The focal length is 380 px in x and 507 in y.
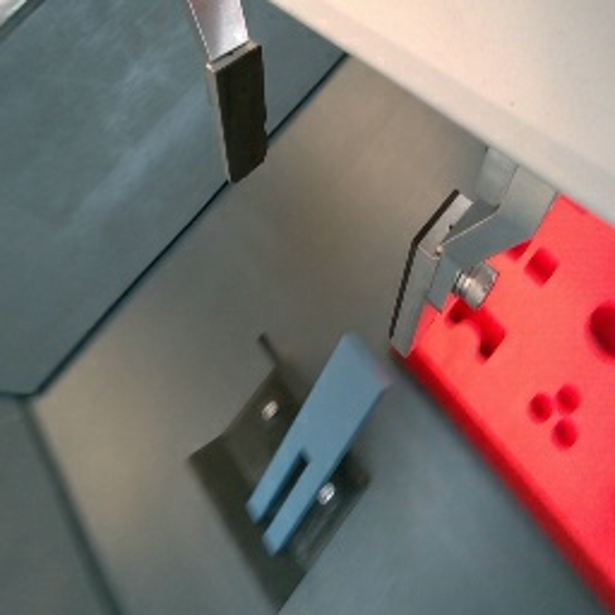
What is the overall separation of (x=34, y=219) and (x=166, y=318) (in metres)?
0.149

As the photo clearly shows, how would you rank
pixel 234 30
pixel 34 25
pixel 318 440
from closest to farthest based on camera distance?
pixel 234 30 → pixel 318 440 → pixel 34 25

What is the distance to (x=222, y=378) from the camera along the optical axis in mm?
380

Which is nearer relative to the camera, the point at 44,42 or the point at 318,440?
the point at 318,440

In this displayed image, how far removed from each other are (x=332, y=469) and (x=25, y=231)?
0.352 m

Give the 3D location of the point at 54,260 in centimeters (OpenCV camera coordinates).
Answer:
(-25.8, -3.7, 38.9)

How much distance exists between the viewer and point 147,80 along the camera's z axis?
39.2 centimetres

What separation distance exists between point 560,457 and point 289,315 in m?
0.245

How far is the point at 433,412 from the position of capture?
34.1 centimetres

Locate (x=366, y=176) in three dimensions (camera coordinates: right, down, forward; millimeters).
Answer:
(73, -109, 417)

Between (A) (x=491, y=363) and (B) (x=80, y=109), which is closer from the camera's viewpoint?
(A) (x=491, y=363)

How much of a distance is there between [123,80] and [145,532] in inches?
13.37

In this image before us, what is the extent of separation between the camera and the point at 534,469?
0.892ft

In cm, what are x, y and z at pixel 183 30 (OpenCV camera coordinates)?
(-12.4, -22.2, 39.6)

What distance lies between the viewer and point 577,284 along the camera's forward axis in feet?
0.990

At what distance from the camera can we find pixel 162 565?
1.120ft

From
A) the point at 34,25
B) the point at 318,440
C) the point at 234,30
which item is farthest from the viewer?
the point at 34,25

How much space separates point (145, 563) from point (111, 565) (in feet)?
0.111

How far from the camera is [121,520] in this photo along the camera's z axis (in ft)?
1.175

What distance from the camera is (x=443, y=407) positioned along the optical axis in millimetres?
340

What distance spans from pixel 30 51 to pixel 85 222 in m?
0.126

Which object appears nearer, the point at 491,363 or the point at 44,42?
the point at 491,363

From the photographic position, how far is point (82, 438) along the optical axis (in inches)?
15.22
